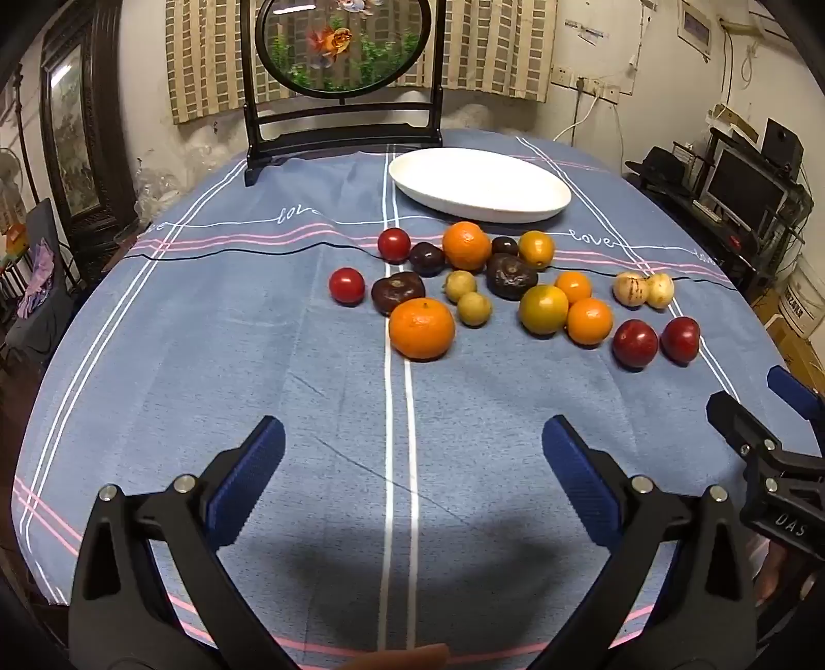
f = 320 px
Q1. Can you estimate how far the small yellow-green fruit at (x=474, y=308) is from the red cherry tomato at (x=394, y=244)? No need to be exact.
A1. roughly 10 cm

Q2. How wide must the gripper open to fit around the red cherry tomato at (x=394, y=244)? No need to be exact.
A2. Somewhere near 3 cm.

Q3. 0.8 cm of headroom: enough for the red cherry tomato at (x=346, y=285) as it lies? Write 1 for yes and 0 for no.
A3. 0

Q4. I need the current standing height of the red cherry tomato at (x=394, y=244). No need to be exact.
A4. Its top is 2 cm up.

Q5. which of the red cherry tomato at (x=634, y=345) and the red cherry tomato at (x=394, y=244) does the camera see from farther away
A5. That's the red cherry tomato at (x=394, y=244).

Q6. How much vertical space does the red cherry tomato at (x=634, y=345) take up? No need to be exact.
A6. It's 3 cm tall.

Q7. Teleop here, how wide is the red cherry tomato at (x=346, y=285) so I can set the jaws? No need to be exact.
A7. 3 cm or so.

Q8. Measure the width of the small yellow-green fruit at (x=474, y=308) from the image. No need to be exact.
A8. About 3 cm across.

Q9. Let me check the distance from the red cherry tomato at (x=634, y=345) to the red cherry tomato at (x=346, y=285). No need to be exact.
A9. Best guess: 23 cm.

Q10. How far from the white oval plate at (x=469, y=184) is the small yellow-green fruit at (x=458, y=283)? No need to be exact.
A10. 26 cm

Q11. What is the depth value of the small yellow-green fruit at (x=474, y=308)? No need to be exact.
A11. Approximately 23 cm.

